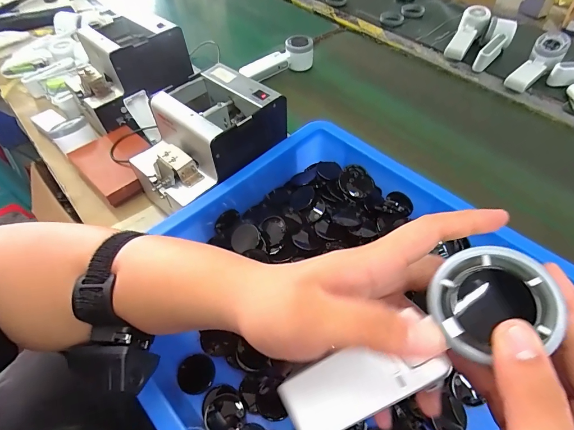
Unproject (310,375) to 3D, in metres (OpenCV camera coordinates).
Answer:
(0.015, 0.102, 0.213)

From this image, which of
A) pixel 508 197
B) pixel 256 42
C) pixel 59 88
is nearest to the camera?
pixel 508 197

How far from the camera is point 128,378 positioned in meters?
0.239

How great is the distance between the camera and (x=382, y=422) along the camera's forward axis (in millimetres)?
207

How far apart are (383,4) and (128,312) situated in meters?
1.212

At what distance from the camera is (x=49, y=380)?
43.7cm

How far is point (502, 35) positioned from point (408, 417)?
2.607 ft

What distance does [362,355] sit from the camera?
0.199 m

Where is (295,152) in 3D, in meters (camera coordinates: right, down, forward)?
(0.012, -0.087, 0.468)

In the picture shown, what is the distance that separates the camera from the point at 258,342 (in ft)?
0.632

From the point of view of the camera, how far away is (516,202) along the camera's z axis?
0.555 metres

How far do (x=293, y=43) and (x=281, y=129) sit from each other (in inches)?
14.62

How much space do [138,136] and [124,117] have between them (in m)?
0.046

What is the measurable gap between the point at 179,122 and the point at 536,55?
2.497ft

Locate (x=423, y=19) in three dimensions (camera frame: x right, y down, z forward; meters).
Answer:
(0.361, -0.516, 0.884)

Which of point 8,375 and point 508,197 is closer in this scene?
point 8,375

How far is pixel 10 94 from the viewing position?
69.4cm

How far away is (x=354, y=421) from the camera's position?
197 mm

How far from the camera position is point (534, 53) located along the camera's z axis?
71.6 centimetres

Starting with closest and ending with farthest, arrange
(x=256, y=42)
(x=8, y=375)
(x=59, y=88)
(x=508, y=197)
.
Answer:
(x=8, y=375)
(x=508, y=197)
(x=59, y=88)
(x=256, y=42)

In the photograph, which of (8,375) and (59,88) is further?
(59,88)

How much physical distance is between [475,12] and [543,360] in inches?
35.11

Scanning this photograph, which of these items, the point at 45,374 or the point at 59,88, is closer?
the point at 45,374
